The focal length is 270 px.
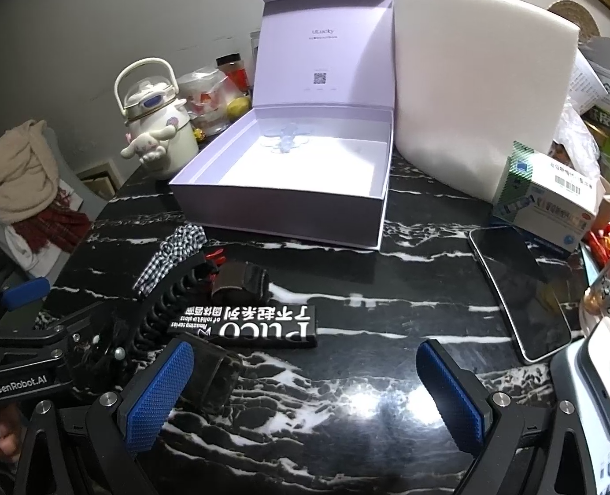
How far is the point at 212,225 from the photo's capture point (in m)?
0.29

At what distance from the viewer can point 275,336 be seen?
0.583 ft

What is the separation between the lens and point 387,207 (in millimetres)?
282

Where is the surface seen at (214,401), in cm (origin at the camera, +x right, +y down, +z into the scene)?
(-6.4, 10.7, 16.0)

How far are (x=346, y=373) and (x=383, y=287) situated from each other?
79 mm

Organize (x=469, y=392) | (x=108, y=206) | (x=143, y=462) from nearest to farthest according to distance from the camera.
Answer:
(x=469, y=392), (x=143, y=462), (x=108, y=206)

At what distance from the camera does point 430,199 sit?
28.6cm

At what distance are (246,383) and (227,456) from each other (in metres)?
0.06

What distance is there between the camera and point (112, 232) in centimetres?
31.8

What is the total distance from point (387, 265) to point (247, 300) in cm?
12.3

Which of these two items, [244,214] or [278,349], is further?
[244,214]

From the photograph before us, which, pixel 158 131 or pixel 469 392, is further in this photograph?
pixel 158 131

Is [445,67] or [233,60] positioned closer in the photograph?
[445,67]

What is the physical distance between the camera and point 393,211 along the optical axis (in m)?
0.28

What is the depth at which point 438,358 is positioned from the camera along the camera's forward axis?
88 mm

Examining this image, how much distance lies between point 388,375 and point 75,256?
0.43m

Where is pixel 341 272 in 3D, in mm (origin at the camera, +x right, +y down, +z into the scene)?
(31, 21, 232)

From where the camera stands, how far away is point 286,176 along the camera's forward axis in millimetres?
336

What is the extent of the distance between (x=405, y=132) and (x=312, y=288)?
255 millimetres

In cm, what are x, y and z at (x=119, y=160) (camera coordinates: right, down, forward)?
(-67.9, -32.9, 78.9)

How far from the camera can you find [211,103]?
1.456 feet

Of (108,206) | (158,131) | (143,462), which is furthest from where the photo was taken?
(108,206)

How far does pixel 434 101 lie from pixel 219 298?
1.020 feet
